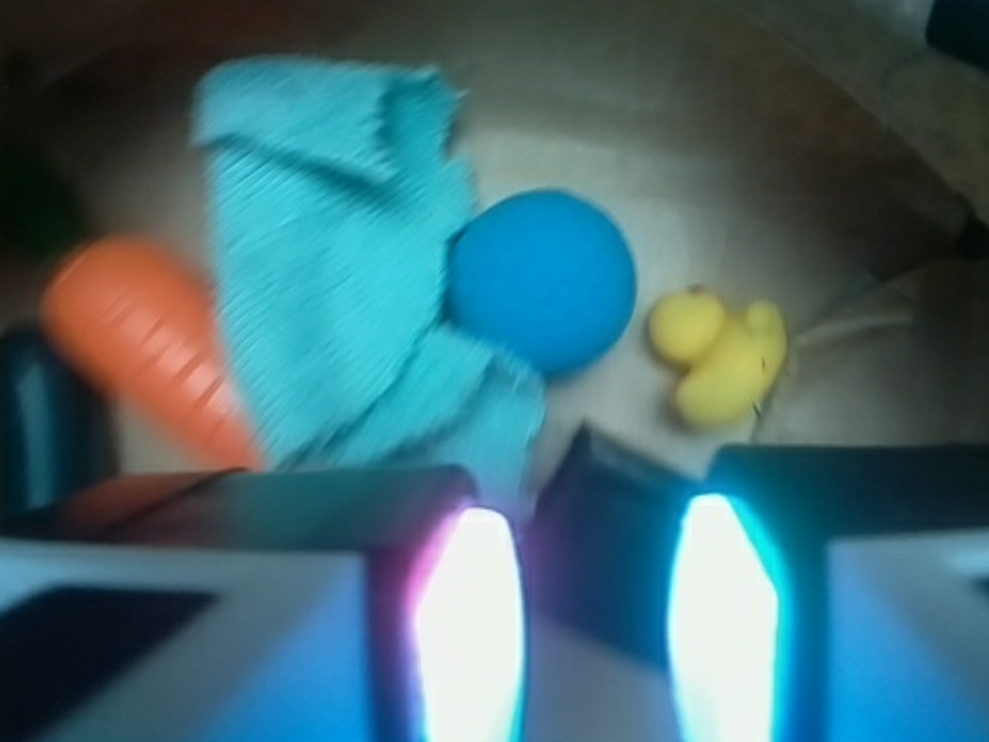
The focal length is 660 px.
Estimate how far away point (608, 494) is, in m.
0.152
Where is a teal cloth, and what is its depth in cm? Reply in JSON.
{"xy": [344, 203], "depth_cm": 14.8}
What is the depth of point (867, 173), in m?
0.175
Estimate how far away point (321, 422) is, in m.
0.125
